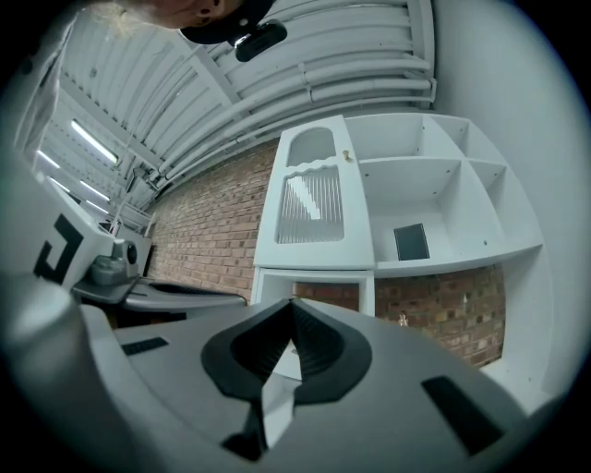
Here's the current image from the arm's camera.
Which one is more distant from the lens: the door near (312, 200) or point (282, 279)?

point (282, 279)

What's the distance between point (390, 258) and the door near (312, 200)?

Best guess: 37.0 centimeters.

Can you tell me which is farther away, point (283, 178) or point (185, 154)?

point (185, 154)

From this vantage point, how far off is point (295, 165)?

I'd estimate 46.6 centimeters.

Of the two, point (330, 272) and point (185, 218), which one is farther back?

Point (185, 218) is further away.

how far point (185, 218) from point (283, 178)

I get 143.3 centimeters.

